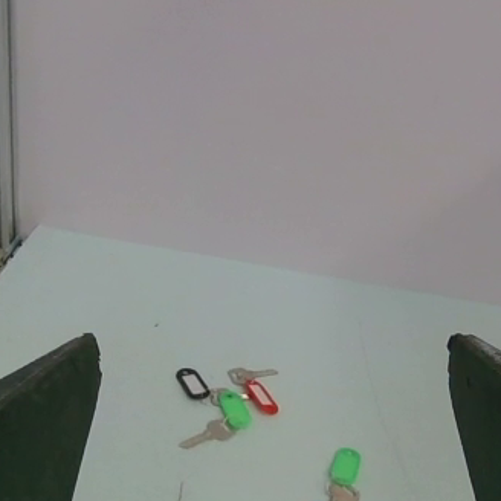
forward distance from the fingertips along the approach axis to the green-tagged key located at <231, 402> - 19 cm.
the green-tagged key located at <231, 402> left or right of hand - Left.
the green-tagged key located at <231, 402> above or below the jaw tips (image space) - Below.
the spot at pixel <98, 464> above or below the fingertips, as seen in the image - Below.
